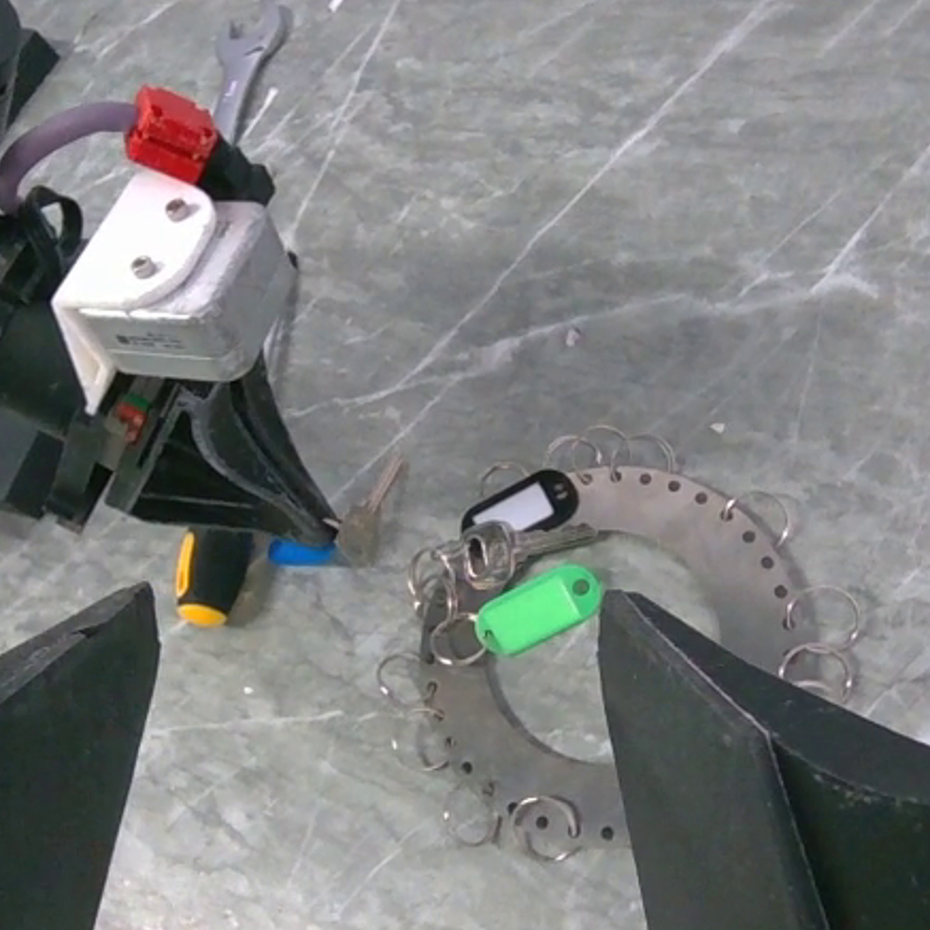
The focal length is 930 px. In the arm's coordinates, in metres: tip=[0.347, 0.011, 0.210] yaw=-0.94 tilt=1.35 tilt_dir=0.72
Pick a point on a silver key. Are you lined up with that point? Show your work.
Silver key: at (356, 541)
Spot straight below the gripper: (624, 794)
Error right in the picture ≈ -0.103 m
Error up in the picture ≈ 0.111 m
Picture right, in the arm's axes = (cos(yaw), sin(yaw)) = (cos(-0.94), sin(-0.94)) = (0.590, -0.808)
Picture up, in the arm's axes = (-sin(yaw), cos(yaw)) = (0.808, 0.590)
Move = error right × picture right + error up × picture up = -0.103 × (0.590, -0.808) + 0.111 × (0.808, 0.590) = (0.029, 0.149) m
Target = tip + move = (0.347, 0.011) + (0.029, 0.149) = (0.376, 0.160) m
Length of the move = √(0.029² + 0.149²) = 0.152 m
Lined up (within 0.02 m)? 0.152 ≥ 0.02, so no
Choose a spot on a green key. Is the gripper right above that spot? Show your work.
Green key: at (558, 596)
Spot straight below the gripper: (624, 794)
Error right in the picture ≈ -0.015 m
Error up in the picture ≈ 0.071 m
Picture right, in the arm's axes = (cos(yaw), sin(yaw)) = (cos(-0.94), sin(-0.94)) = (0.590, -0.808)
Picture up, in the arm's axes = (-sin(yaw), cos(yaw)) = (0.808, 0.590)
Move = error right × picture right + error up × picture up = -0.015 × (0.590, -0.808) + 0.071 × (0.808, 0.590) = (0.049, 0.054) m
Target = tip + move = (0.347, 0.011) + (0.049, 0.054) = (0.396, 0.065) m
Length of the move = √(0.049² + 0.054²) = 0.073 m
Lined up (within 0.02 m)? 0.073 ≥ 0.02, so no
